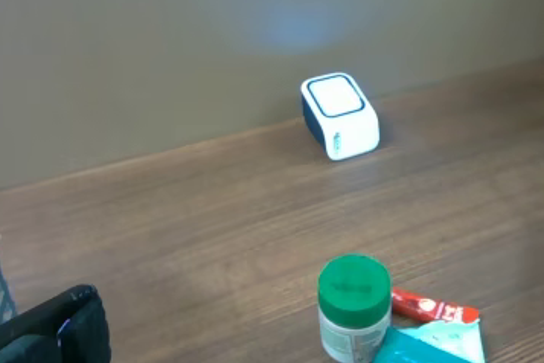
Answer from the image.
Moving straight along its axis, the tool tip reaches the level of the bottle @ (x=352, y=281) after 26.4 cm.
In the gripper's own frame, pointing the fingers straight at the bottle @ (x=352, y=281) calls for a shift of 0.6 cm right and 23.4 cm down.
